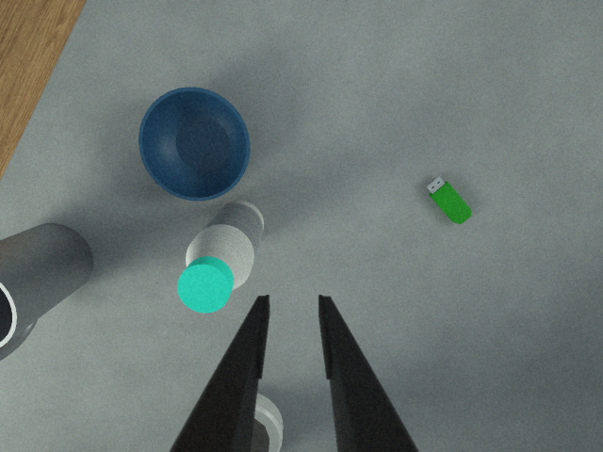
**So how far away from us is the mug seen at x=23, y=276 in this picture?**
About 26.6 cm

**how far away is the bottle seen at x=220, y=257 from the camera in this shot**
About 22.4 cm

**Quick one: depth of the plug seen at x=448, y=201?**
About 33.6 cm

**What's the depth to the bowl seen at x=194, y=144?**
About 32.2 cm

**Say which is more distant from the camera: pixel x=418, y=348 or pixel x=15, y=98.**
Pixel x=15, y=98

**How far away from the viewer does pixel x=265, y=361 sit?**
About 38.5 cm

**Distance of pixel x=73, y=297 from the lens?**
About 36.3 cm

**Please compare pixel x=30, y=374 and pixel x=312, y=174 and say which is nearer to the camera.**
Pixel x=312, y=174

